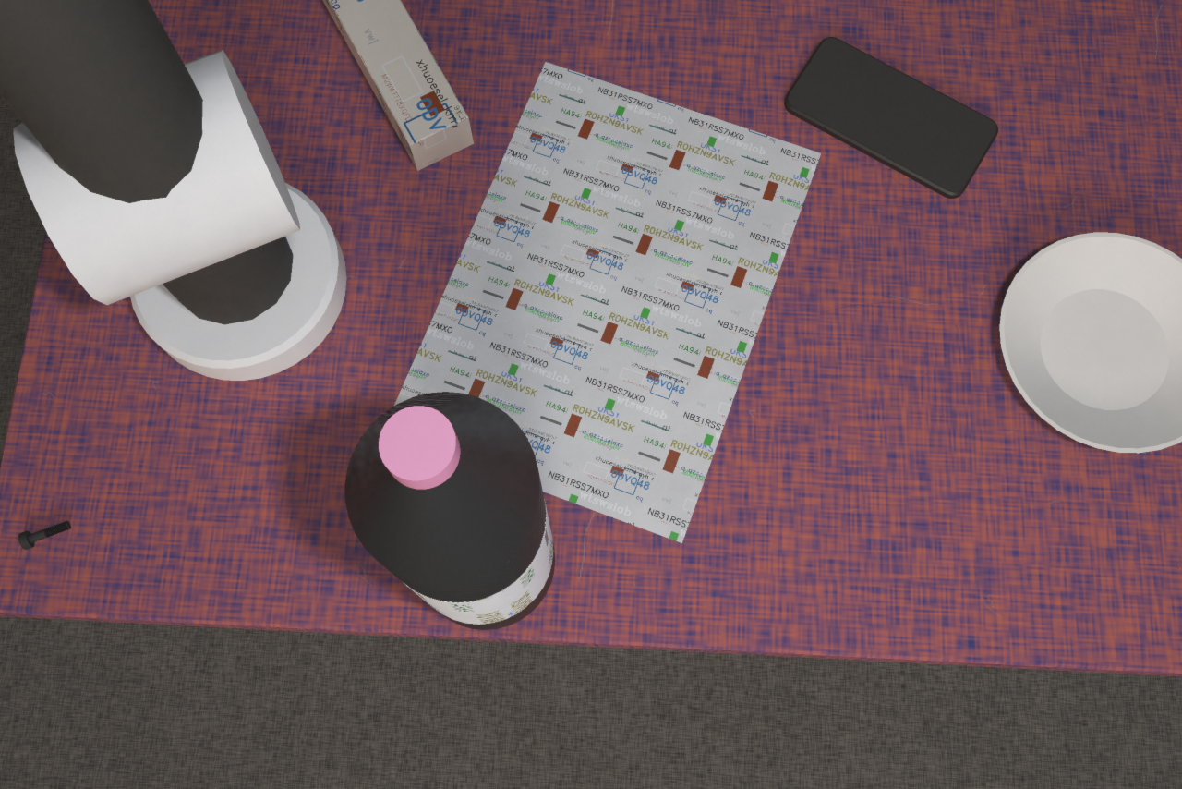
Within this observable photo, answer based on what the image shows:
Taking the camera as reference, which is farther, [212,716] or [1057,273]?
[212,716]

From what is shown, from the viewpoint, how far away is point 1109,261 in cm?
79.8

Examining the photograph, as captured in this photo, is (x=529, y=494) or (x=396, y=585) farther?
(x=396, y=585)

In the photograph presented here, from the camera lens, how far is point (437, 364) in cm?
79.2

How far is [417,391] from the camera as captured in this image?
2.583 ft

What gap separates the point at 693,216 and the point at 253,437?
0.34 metres

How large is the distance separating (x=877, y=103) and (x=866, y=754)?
892 millimetres

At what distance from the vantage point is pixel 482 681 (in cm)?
146.5

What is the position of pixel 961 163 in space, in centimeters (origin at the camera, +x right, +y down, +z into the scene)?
(26.0, -16.2, 82.5)

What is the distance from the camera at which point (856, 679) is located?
146.4 cm

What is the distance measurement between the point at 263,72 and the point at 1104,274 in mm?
609

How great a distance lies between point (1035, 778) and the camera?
56.35 inches

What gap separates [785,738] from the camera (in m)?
1.45

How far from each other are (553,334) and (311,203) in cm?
18.4

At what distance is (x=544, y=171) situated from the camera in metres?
0.83

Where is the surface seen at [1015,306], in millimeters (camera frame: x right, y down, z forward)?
(282, -59, 783)

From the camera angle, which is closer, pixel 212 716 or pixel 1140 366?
pixel 1140 366
